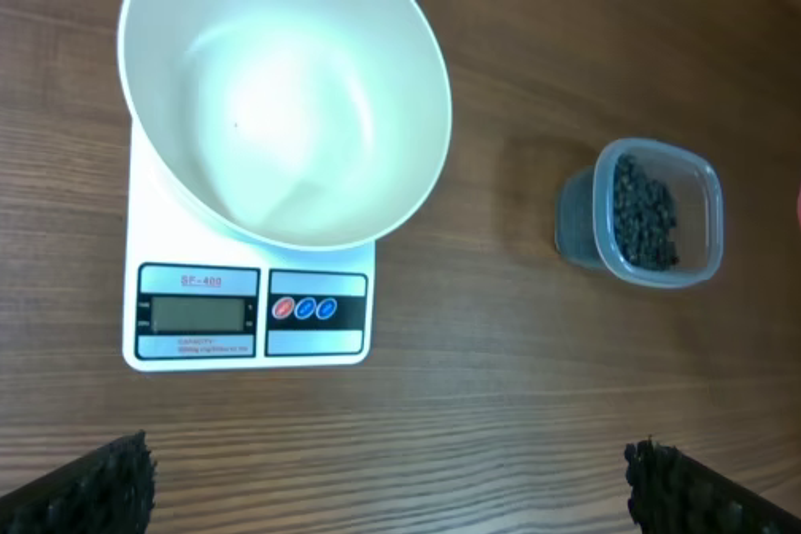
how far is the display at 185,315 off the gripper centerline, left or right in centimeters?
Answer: left by 12.6
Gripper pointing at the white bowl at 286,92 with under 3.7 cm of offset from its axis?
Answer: no
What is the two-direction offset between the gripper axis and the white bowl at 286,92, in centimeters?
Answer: left by 7.0 and up by 4.1
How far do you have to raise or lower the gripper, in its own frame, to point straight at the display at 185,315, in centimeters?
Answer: down by 7.4
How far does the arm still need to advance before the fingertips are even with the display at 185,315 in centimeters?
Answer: 18.9
